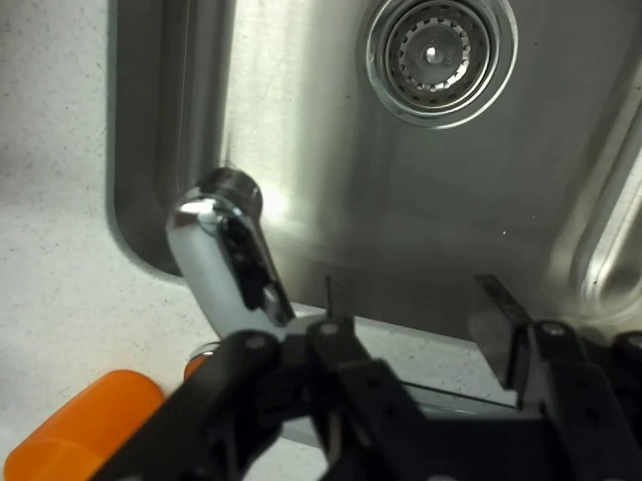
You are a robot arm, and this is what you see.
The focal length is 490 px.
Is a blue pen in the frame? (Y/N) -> N.
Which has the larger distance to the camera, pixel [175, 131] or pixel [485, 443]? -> pixel [175, 131]
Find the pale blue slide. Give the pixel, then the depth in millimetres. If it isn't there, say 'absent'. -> absent
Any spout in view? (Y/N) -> Y.
